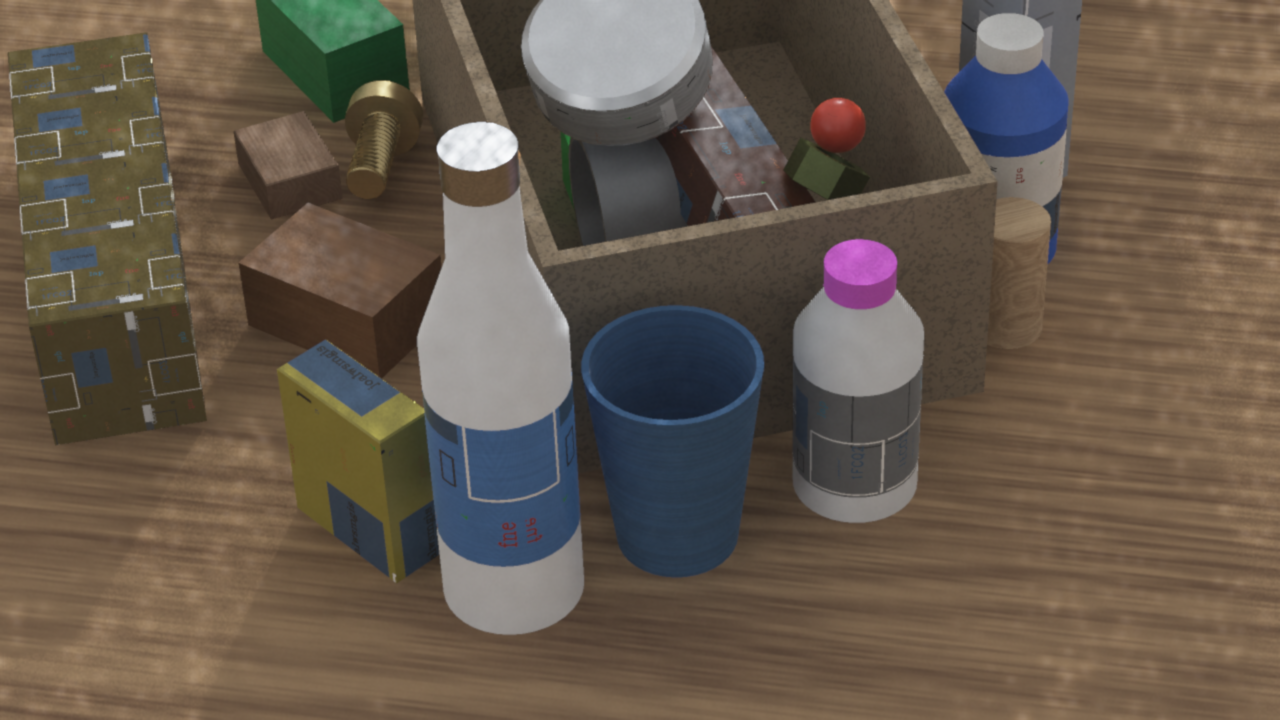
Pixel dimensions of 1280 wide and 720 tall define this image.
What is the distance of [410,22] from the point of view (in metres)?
1.541

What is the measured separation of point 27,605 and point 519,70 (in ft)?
1.369

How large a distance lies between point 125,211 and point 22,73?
0.426 ft

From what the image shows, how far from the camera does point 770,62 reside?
58.97 inches

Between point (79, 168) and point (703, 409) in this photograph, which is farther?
point (79, 168)

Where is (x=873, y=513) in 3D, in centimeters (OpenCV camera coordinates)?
(10.1, 6.6, 123.6)

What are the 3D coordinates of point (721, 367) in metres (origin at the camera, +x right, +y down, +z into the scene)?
(0.034, 0.003, 1.206)

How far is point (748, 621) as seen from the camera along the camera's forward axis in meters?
1.196

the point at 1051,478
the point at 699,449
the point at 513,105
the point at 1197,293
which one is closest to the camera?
the point at 699,449

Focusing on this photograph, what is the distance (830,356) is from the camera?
1.185 m

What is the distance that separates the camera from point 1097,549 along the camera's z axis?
1.222m

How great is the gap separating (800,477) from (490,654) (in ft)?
0.524

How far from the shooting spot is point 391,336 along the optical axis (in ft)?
4.313

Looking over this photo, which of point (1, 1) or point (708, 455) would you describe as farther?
point (1, 1)

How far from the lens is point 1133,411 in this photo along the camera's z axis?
1.288 metres

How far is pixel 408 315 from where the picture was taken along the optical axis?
132.1 cm

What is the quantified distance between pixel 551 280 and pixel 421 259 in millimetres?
147
